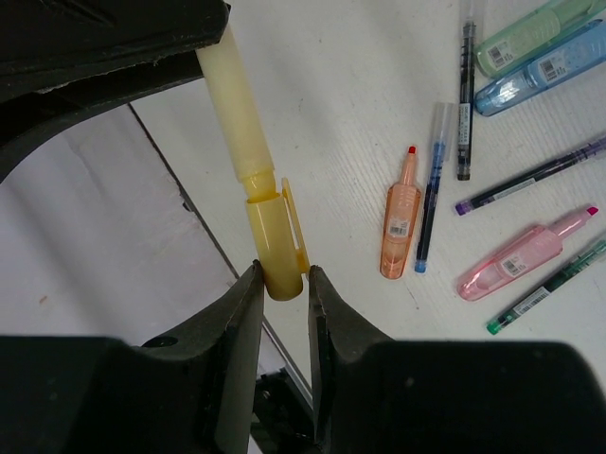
is the orange marker near (x=402, y=196) over 1.2 cm wide
Answer in JSON.
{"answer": true}
What's your best estimate of how long the orange marker near (x=402, y=196) is (centimeters)? Answer in JSON.
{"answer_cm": 11.5}
I want to know how far the pink marker near (x=540, y=245) is from the orange marker near (x=402, y=196). Give it in centimeters. Answer in JSON.
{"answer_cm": 10.9}
Where along the depth axis is the pink marker near (x=540, y=245), counting from the camera (centimeters)? Answer in JSON.
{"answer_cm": 27.9}
